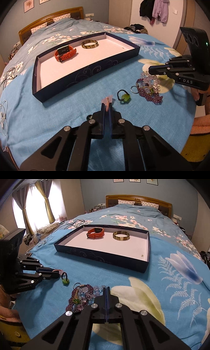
Input: distance camera the blue flowered bedspread at pixel (65, 118)
Roughly is fine.
Output: 0.11 m.
Input: distance camera the surface at (129, 64)
Roughly is fine.
Output: 0.20 m.
Input: distance camera the surface at (53, 72)
Roughly is fine.
Output: 0.18 m.
